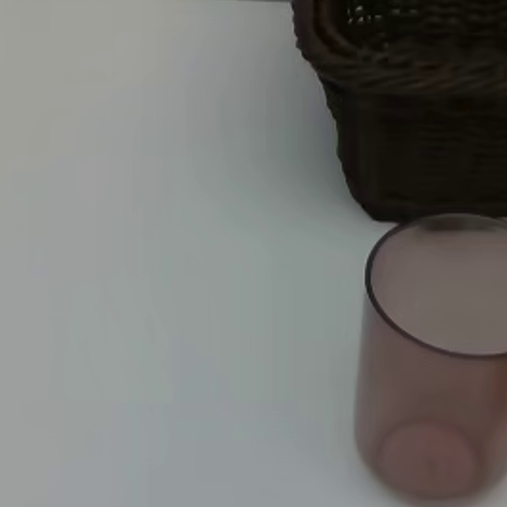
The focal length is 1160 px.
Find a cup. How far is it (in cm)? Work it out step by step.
Position in the image: (469, 302)
Opposite edges: (452, 501), (473, 216)
Span in the image = √((473 − 452)² + (501 − 216)²) = 286 px
Actual span ≈ 10.9 cm
Distance = focal length × actual span ÷ span in the image = 1160 × 10.9 ÷ 286 = 44.2 cm
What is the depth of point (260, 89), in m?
0.630
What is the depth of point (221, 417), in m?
0.483
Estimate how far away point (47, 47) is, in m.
0.646
